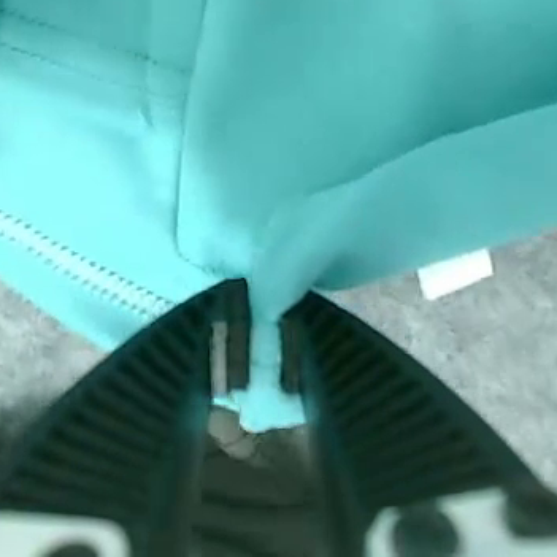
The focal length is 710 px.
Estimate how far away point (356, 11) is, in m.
0.142
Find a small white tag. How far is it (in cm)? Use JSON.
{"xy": [454, 273], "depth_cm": 17.5}
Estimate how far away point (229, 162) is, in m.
0.148
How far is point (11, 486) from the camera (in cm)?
8.1
